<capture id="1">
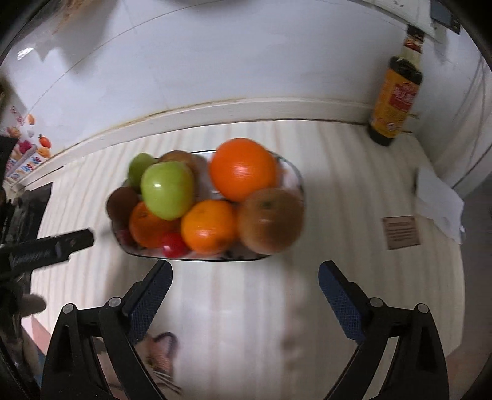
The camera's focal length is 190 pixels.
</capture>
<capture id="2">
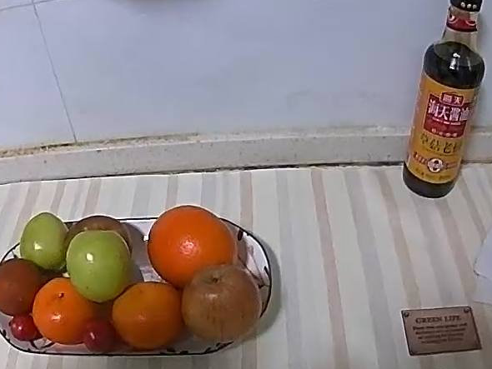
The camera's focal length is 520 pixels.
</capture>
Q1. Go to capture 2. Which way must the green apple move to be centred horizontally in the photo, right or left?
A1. right

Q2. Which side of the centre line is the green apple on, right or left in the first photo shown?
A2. left

